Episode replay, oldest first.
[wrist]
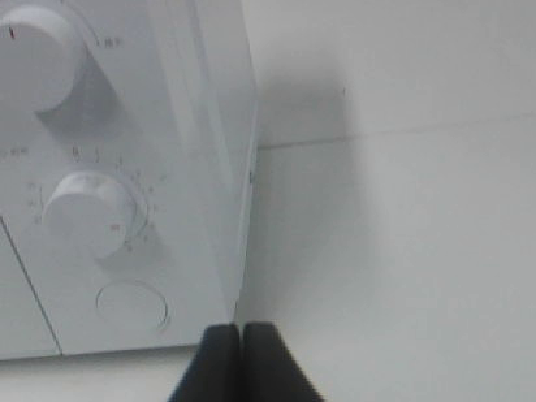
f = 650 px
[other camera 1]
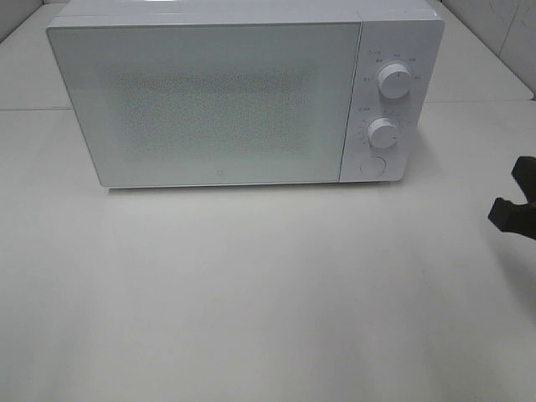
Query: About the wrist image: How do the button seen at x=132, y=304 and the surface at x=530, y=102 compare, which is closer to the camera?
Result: the button seen at x=132, y=304
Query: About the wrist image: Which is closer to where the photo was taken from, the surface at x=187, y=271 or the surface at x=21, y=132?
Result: the surface at x=21, y=132
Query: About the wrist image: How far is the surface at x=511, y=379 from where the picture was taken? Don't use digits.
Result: twelve inches
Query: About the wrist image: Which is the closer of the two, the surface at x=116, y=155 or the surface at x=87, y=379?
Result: the surface at x=116, y=155
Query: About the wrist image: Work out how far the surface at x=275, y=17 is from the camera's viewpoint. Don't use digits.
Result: thirty-three inches
